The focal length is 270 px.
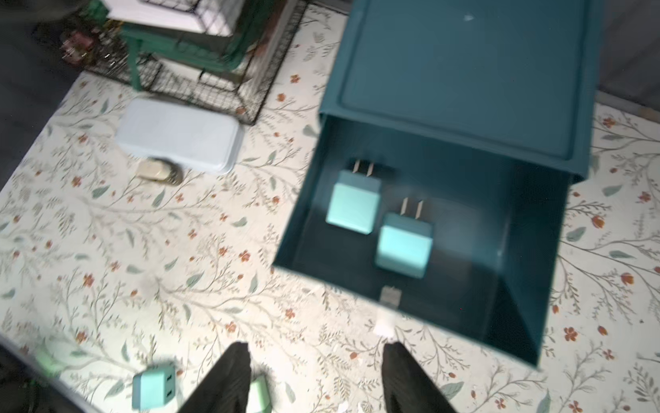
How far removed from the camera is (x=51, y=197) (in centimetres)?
44.8

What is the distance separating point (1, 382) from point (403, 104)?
2.074ft

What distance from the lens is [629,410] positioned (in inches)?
13.49

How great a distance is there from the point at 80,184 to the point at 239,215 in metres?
0.294

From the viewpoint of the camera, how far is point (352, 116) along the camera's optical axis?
0.660ft

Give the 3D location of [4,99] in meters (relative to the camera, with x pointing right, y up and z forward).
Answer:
(-0.551, 0.168, 0.433)

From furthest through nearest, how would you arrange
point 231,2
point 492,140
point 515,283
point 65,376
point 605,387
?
1. point 65,376
2. point 605,387
3. point 231,2
4. point 515,283
5. point 492,140

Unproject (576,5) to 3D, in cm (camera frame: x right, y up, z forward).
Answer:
(19.3, 14.7, 21.6)

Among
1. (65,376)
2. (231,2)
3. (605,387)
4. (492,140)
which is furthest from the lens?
(65,376)

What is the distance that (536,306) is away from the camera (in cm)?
19.4

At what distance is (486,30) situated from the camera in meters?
0.214

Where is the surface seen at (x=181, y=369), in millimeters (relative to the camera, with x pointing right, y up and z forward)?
(-214, -217, 381)

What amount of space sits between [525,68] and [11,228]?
0.744 meters

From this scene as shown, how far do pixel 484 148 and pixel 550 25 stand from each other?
0.374ft

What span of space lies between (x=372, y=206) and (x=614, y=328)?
38.4cm

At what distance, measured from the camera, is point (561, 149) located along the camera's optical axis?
194mm

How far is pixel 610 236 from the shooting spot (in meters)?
0.382

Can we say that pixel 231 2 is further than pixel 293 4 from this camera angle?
No

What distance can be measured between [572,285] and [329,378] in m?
0.348

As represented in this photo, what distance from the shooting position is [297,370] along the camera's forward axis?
1.223 feet

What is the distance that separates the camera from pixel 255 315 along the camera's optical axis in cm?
39.0

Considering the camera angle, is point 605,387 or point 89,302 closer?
point 605,387
